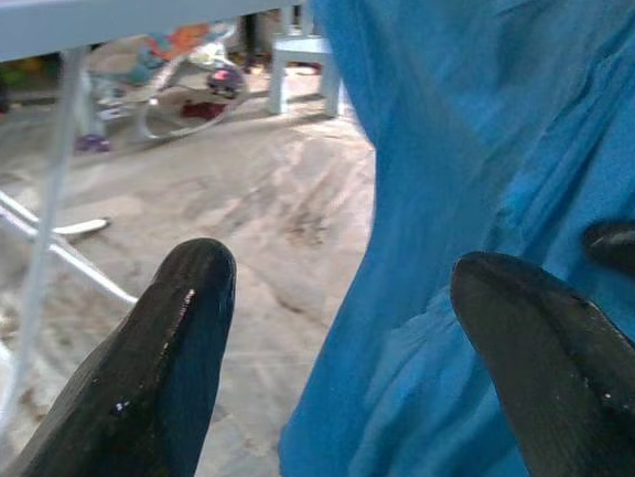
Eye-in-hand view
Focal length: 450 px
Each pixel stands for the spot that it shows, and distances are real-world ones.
Kindly provide the distance between pixel (29,20) and pixel (561,309).
=> 490 mm.
Judging from the image, how far is pixel (76,62) from pixel (533,297)?
=> 686 mm.
From this vantage point, how far off is pixel (76,62)?
=> 605 mm.
Work out how far pixel (206,266) is from pixel (152,360).
=> 26 mm.
what is distance of pixel (533,297) to the camera
=> 74 mm.
Which is nearer to the camera, would you say: pixel (152,360) or pixel (29,20)?
=> Pixel (152,360).
What's the camera depth reading for pixel (561,309)?
=> 70 mm.
Estimate the distance from the camera to pixel (540,428).
=> 70 mm.
